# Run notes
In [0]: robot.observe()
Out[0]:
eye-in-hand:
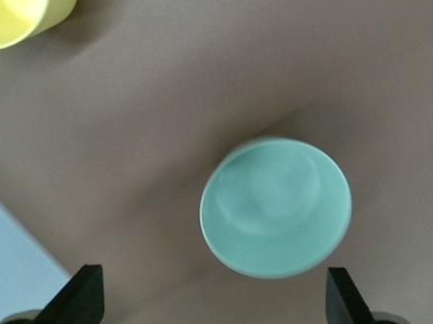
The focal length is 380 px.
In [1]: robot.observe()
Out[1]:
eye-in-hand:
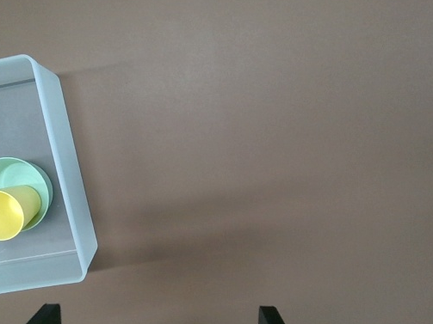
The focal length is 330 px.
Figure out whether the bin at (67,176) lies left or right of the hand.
left
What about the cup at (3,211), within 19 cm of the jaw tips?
no
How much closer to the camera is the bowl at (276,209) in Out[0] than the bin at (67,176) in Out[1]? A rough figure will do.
14 cm
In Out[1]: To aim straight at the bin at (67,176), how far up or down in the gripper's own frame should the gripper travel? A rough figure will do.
up 5 cm
